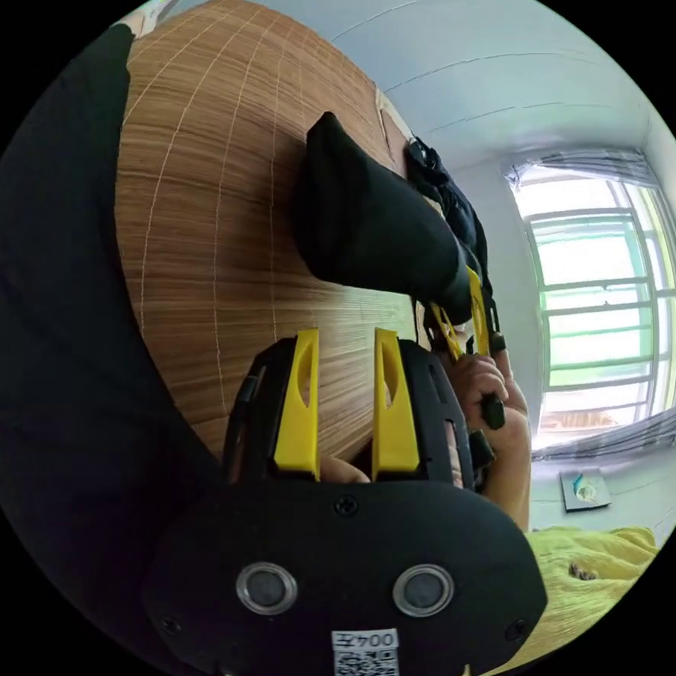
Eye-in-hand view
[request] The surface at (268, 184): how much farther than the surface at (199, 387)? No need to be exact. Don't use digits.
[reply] five centimetres
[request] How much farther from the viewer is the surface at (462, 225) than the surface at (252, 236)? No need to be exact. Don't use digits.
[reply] fifty-nine centimetres
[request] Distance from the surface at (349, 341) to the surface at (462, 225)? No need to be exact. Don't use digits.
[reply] eighty-eight centimetres
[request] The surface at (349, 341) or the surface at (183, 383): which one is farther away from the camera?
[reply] the surface at (349, 341)
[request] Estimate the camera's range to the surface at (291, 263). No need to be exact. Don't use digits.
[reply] twenty-six centimetres
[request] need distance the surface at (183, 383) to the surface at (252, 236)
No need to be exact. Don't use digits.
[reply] seventeen centimetres
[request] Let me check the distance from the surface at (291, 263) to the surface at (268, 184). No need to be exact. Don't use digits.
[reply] eleven centimetres
